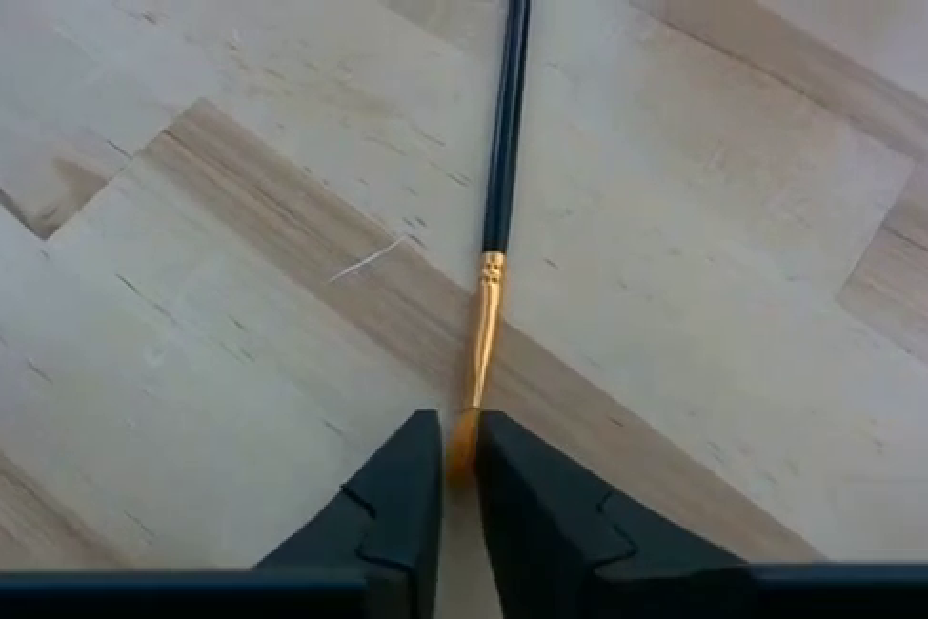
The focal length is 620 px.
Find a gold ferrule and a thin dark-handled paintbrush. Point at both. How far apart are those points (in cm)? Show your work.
Gold ferrule: at (488, 296), depth ~ 11.9 cm
Thin dark-handled paintbrush: at (502, 181), depth ~ 12.7 cm
Difference across the image ~ 2.4 cm
Depth difference = 12.7 - 11.9 = 0.8 cm
Straight-line distance = sqrt(difference across the image**2 + depth difference**2) = sqrt(2.4**2 + 0.8**2) = 2.5 cm
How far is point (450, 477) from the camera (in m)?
0.111
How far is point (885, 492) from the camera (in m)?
0.113
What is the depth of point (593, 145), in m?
0.131
